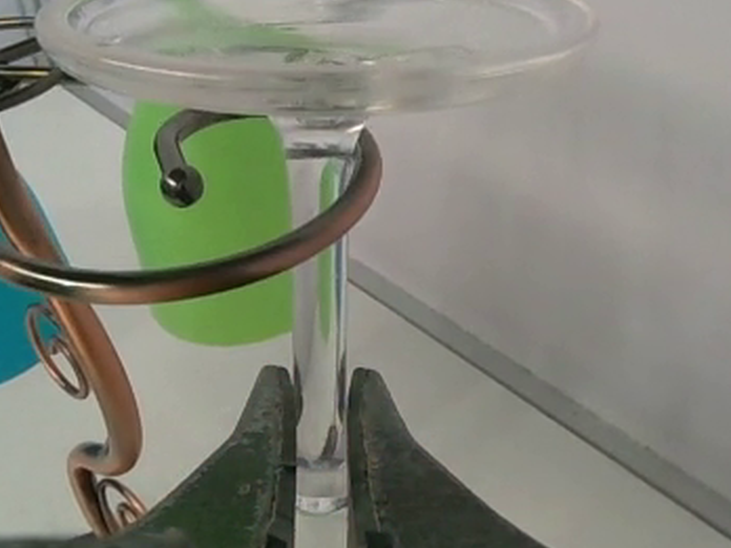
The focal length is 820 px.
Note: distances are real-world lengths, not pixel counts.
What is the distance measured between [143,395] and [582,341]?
0.962 ft

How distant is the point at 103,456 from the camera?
0.822ft

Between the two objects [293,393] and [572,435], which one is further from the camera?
[572,435]

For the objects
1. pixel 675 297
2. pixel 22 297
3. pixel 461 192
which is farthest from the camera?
pixel 461 192

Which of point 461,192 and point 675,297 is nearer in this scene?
point 675,297

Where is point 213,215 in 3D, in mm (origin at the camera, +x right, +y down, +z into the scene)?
(-54, -21, 288)

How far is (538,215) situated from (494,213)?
1.46 inches

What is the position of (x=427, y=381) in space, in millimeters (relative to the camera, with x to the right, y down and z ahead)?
(42, 73, 562)

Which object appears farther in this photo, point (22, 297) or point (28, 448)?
point (28, 448)

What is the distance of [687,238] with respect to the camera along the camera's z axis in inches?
17.55

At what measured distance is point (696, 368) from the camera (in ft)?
1.567

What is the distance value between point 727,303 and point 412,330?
0.737 ft

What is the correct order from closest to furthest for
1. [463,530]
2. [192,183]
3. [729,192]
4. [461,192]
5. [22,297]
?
[463,530], [192,183], [22,297], [729,192], [461,192]

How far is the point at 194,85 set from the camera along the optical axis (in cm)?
11.1

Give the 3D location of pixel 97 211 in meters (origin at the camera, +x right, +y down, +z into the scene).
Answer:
(-0.240, -0.056, 0.726)

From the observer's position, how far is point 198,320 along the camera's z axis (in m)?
0.315

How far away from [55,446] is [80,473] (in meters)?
0.245

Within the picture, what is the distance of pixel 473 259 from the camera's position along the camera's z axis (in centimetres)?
58.4

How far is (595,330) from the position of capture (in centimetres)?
52.6

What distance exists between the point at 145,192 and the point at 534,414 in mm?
330

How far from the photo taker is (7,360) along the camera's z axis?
0.309 meters

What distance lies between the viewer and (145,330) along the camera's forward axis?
0.598 metres

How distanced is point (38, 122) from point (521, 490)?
0.650m
